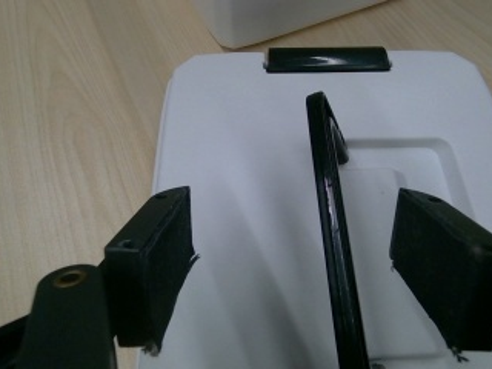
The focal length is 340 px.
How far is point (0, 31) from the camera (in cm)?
23.1
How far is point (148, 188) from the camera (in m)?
0.182
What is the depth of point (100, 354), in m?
0.048
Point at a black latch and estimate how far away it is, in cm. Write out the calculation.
Position in the image: (329, 59)
Edge pixels: (266, 60), (388, 58)
Apparent size = sqrt((388 - 266)^2 + (60 - 58)^2) = 122 px
True size ≈ 6.7 cm
Depth = focal length * true size / apparent size = 340 * 6.7 / 122 = 18.7 cm
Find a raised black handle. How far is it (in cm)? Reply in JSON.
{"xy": [329, 202], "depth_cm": 10.6}
